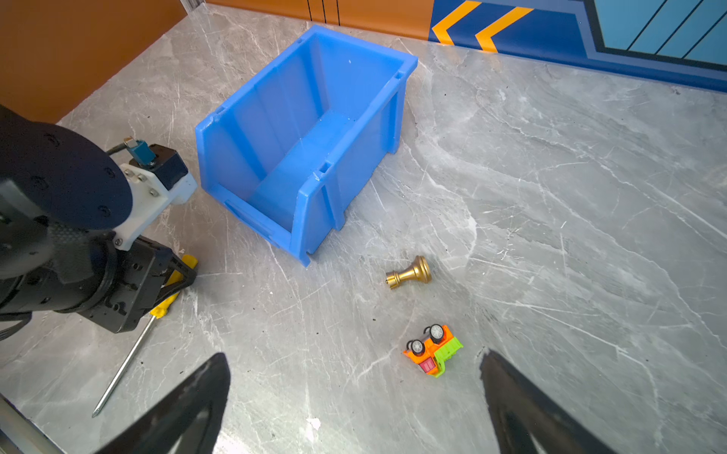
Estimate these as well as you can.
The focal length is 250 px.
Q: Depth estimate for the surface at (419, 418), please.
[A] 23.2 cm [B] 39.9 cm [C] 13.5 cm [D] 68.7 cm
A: [A] 23.2 cm
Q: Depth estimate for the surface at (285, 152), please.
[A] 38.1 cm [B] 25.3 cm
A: [A] 38.1 cm
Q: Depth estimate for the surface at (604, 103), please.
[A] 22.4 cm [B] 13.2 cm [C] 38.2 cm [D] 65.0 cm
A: [C] 38.2 cm
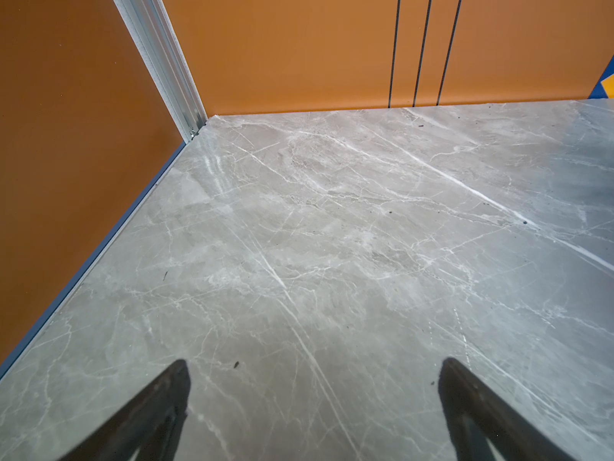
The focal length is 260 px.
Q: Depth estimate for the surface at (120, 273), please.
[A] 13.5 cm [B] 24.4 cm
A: [B] 24.4 cm
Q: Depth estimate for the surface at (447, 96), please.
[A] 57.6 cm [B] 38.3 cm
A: [B] 38.3 cm
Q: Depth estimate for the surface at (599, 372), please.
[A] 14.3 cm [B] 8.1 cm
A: [A] 14.3 cm
